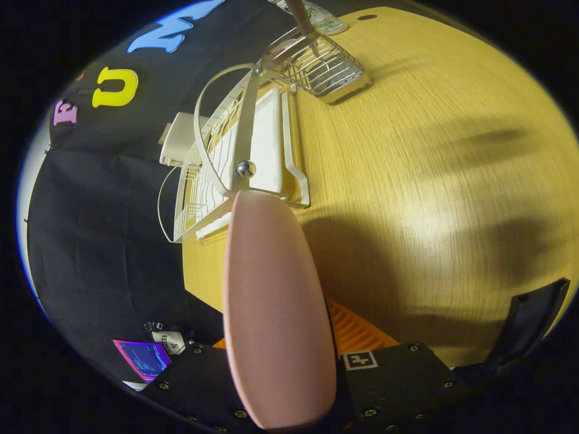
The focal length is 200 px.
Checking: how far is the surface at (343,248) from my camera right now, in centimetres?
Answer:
Roughly 16.6 centimetres
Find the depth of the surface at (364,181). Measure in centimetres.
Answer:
Roughly 15.7 centimetres
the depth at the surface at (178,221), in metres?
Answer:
Roughly 0.440 metres
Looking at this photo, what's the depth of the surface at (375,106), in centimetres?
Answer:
Roughly 14.8 centimetres
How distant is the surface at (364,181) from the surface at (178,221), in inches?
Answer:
Roughly 17.6 inches
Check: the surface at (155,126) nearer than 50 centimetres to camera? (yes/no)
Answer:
No
